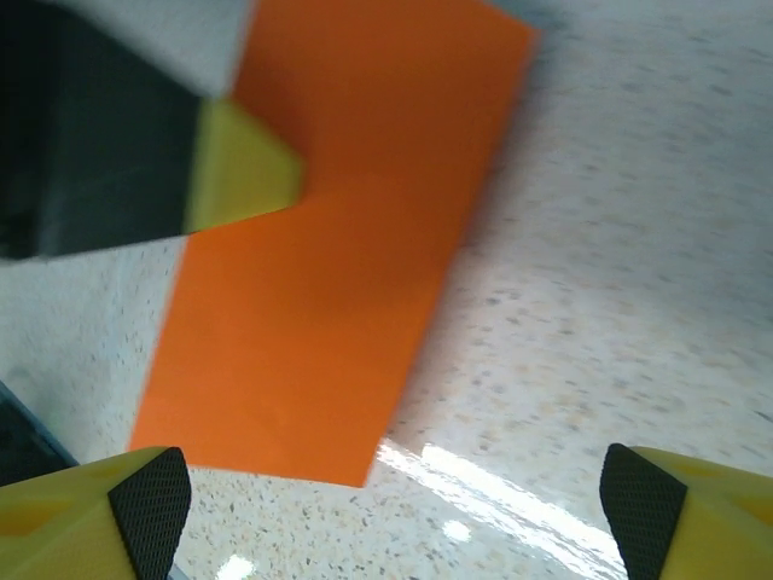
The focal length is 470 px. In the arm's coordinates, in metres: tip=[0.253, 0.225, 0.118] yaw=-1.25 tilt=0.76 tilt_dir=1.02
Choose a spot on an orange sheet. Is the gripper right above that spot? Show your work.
Orange sheet: at (302, 307)
Where the gripper would land: (541, 404)
Offset right in the image ≈ -0.061 m
Offset up in the image ≈ 0.038 m
Image right, in the arm's axes = (cos(yaw), sin(yaw)) = (cos(-1.25), sin(-1.25)) = (0.315, -0.949)
Image up, in the arm's axes = (-sin(yaw), cos(yaw)) = (0.949, 0.315)
Move = offset right × image right + offset up × image up = -0.061 × (0.315, -0.949) + 0.038 × (0.949, 0.315) = (0.017, 0.070) m
New position = tip + move = (0.253, 0.225) + (0.017, 0.070) = (0.270, 0.295) m
Length of the move = √(0.017² + 0.070²) = 0.072 m
Lined up (within 0.02 m)? 0.072 ≥ 0.02, so no
